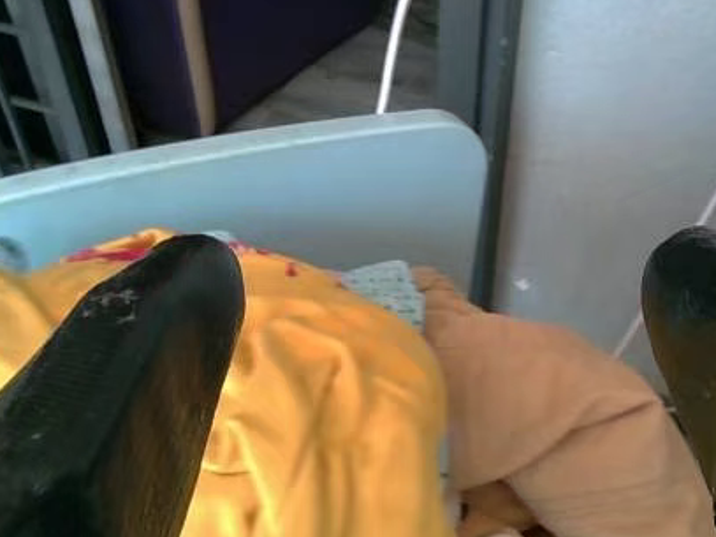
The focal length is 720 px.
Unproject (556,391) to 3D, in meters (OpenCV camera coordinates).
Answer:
(0.071, 0.044, 0.255)

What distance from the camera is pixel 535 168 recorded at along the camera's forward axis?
0.849 metres

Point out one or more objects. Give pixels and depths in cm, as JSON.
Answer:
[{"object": "grey wall", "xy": [678, 22], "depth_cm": 68.0}]

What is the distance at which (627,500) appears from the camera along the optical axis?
255 mm

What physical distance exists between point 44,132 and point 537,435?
1.109m

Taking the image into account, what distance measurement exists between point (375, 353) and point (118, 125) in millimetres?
1100

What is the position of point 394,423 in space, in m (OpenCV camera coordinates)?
(0.011, 0.045, 0.210)

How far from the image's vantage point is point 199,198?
398mm

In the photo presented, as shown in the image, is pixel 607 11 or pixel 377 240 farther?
pixel 607 11

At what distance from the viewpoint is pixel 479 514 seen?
244 mm

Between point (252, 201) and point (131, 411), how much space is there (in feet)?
1.148

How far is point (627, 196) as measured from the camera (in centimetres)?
81.3

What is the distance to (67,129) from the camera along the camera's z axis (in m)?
1.106

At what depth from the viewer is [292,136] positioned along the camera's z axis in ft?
1.338

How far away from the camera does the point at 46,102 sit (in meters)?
1.127

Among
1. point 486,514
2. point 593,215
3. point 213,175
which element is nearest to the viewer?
point 486,514

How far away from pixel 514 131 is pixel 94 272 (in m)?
0.635

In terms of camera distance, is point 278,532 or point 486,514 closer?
point 278,532
